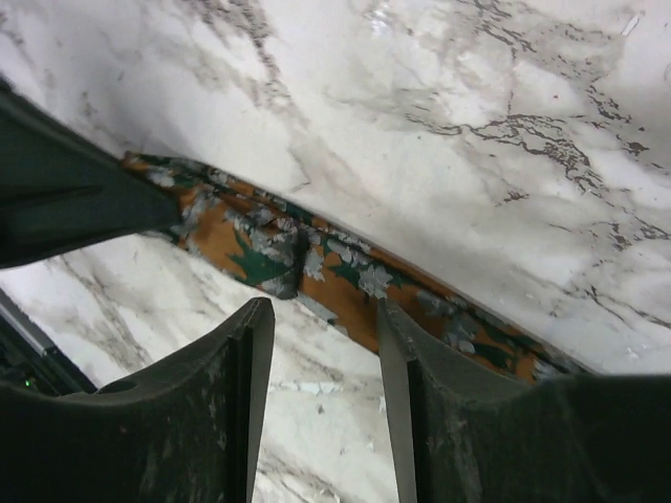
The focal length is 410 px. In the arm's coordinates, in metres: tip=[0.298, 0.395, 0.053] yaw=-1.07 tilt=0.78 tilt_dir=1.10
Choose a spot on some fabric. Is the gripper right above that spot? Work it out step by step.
Fabric: pixel (276, 246)
Spot straight below the gripper: (351, 290)
Gap right in the picture ≈ -0.030 m
Gap up in the picture ≈ 0.018 m
Picture right, in the arm's axes = (cos(yaw), sin(yaw)) = (cos(-1.07), sin(-1.07)) = (0.480, -0.877)
Picture up, in the arm's axes = (-sin(yaw), cos(yaw)) = (0.877, 0.480)
Move = gap right · picture right + gap up · picture up = -0.030 · (0.480, -0.877) + 0.018 · (0.877, 0.480) = (0.001, 0.035) m
Target = tip + move = (0.298, 0.395) + (0.001, 0.035) = (0.299, 0.430) m
Length of the move = √(0.001² + 0.035²) = 0.035 m
Lined up (within 0.02 m)? 0.035 ≥ 0.02, so no
